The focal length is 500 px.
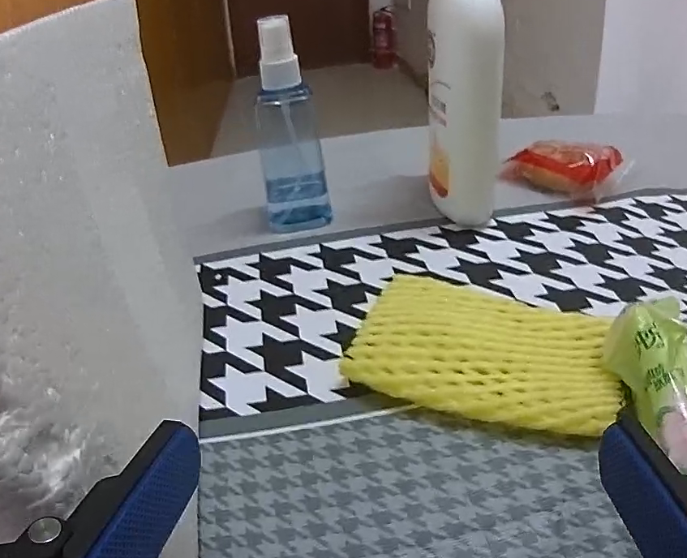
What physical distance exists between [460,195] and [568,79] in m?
1.326

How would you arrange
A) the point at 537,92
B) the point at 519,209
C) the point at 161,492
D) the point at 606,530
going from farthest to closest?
the point at 537,92, the point at 519,209, the point at 606,530, the point at 161,492

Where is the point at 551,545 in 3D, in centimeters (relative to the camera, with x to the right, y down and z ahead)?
(6.7, 9.0, 13.9)

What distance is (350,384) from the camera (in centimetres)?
20.8

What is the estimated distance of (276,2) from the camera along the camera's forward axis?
3.217 metres

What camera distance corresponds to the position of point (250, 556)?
15.0cm

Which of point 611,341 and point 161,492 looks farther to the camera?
point 611,341

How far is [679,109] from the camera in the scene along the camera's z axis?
1.223 meters

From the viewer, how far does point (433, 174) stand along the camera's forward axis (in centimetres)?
29.7

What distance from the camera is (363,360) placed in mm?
196

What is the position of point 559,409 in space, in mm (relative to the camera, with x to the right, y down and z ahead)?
(79, 49, 168)

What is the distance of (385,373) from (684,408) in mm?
112

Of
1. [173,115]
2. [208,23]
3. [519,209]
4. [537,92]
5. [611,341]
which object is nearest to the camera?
[611,341]

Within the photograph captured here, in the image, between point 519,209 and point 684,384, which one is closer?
point 684,384

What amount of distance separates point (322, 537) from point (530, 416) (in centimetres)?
8.6

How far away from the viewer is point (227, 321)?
0.247 meters

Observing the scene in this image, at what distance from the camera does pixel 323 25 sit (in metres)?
3.365

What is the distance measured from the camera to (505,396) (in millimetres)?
173

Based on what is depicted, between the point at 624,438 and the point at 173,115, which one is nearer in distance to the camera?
the point at 624,438

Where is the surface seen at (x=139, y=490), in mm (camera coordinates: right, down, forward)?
(-37, 37, 77)

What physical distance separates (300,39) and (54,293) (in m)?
3.776

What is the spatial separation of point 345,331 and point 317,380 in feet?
0.106

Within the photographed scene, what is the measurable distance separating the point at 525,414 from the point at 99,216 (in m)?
0.155
